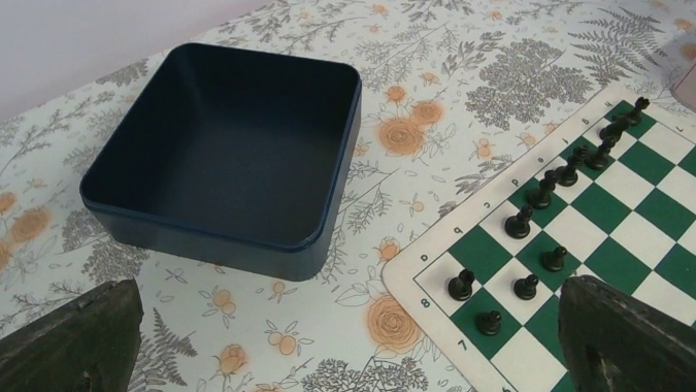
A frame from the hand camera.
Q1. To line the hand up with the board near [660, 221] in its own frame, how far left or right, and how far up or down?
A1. right by 26.0 cm, then down by 14.0 cm

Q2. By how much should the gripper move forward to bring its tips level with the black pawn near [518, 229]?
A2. ~22.1 cm

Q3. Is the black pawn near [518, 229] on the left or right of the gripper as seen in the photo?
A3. right

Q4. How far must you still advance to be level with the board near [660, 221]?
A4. ~23.5 cm

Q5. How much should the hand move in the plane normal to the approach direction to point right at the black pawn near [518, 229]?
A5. right by 13.7 cm, then down by 14.0 cm

